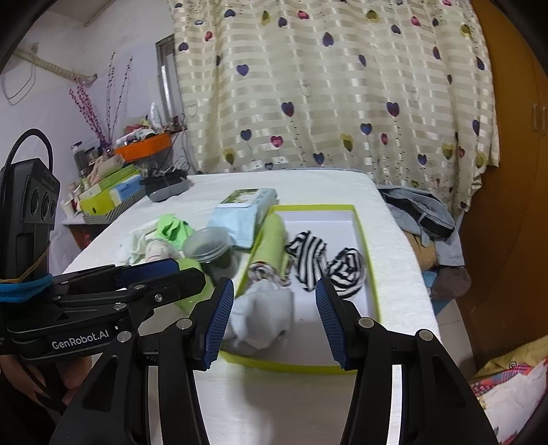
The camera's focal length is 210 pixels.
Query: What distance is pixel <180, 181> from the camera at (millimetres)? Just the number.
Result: 623
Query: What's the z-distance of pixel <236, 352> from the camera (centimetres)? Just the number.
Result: 16.7
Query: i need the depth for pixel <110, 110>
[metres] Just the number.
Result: 0.760
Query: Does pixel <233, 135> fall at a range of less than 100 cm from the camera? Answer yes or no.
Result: yes
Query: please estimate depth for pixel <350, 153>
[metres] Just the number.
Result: 0.765
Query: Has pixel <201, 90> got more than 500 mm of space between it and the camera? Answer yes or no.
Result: yes
